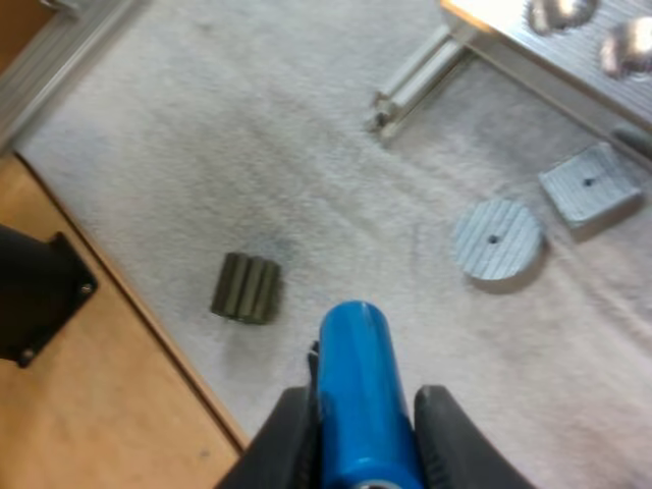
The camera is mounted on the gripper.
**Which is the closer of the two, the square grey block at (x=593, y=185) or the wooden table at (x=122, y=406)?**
the square grey block

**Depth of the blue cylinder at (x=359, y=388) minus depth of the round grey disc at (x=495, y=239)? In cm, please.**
-24.6cm

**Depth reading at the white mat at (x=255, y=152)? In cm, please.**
48.7cm

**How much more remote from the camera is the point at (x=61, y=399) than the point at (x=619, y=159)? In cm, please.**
13.8cm

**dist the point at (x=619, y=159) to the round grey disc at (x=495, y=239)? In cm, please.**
7.9cm

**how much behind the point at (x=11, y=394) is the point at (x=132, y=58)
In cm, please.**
8.4cm

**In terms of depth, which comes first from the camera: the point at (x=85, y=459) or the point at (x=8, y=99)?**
the point at (x=85, y=459)

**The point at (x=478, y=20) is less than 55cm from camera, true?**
yes

